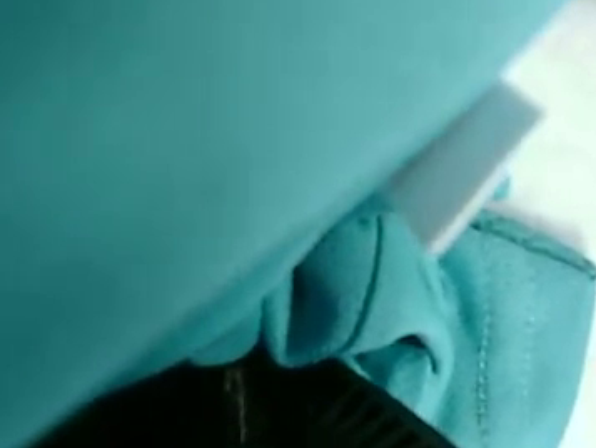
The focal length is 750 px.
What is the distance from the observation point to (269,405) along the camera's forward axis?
4.54 inches

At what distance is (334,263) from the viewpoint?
4.22 inches

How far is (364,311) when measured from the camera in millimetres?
109

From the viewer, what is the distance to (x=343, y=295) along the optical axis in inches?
4.24

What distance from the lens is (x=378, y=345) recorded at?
0.111 m

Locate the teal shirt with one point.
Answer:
[474,321]

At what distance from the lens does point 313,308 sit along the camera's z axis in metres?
0.109

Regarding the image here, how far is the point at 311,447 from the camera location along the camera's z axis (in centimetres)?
9.9

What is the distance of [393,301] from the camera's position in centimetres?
11.0
